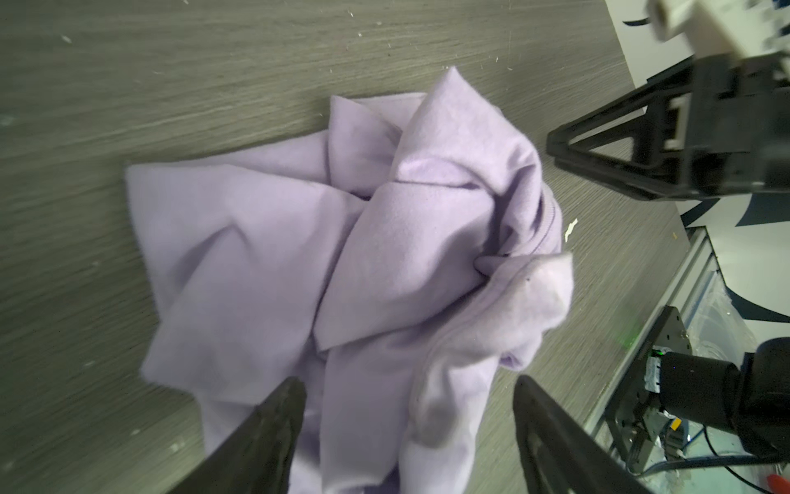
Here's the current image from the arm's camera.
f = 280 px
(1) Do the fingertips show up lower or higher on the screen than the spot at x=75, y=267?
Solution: lower
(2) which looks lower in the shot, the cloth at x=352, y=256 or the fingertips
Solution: the fingertips
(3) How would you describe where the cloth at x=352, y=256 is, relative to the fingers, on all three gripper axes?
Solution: 0.022 meters left, 0.024 meters up and 0.049 meters forward
